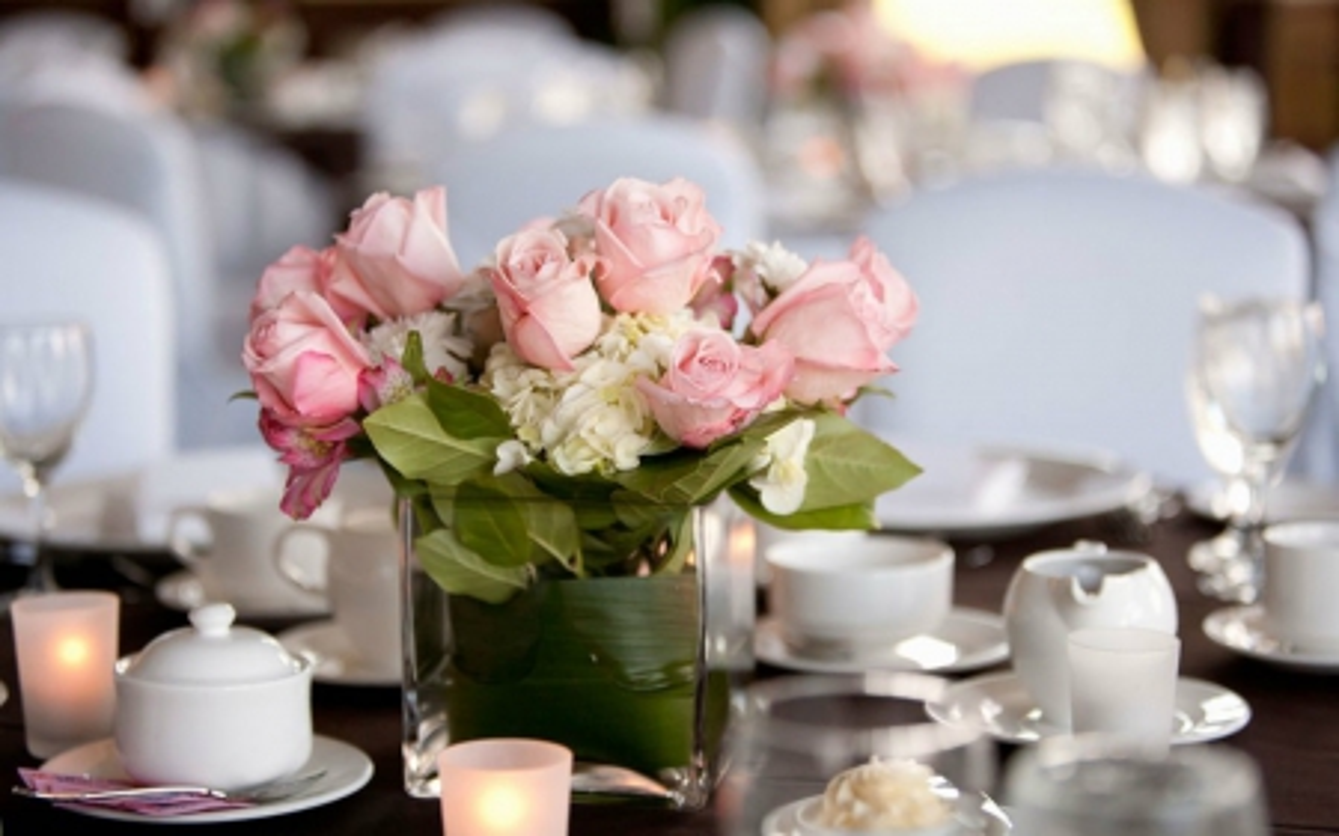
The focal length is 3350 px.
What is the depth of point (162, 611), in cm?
185.4
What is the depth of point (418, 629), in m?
1.512
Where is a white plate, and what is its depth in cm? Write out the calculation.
Position in the image: (319, 792)
Opposite edges: (43, 769), (370, 777)
Size in pixels = √((370 − 43)² + (777 − 769)²) = 327 px
Actual size ≈ 14.8 cm
Distance from the camera = focal length × actual size ÷ size in pixels = 3350 × 14.8 ÷ 327 = 151.6 cm
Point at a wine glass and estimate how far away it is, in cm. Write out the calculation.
Position in the image: (1248, 420)
Opposite edges: (1227, 599), (1266, 298)
Size in pixels = √((1266 − 1227)² + (599 − 298)²) = 304 px
Actual size ≈ 17.2 cm
Distance from the camera = focal length × actual size ÷ size in pixels = 3350 × 17.2 ÷ 304 = 189.5 cm
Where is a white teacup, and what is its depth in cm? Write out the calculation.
Position in the image: (858, 590)
Opposite edges: (772, 596), (950, 584)
Size in pixels = √((950 − 772)² + (596 − 584)²) = 178 px
Actual size ≈ 9.1 cm
Distance from the camera = focal length × actual size ÷ size in pixels = 3350 × 9.1 ÷ 178 = 171.3 cm
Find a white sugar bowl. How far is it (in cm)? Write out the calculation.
Position in the image: (212, 706)
Opposite edges: (117, 709), (310, 703)
Size in pixels = √((310 − 117)² + (709 − 703)²) = 193 px
Actual size ≈ 8.4 cm
Distance from the camera = focal length × actual size ÷ size in pixels = 3350 × 8.4 ÷ 193 = 145.8 cm
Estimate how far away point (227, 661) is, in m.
1.469
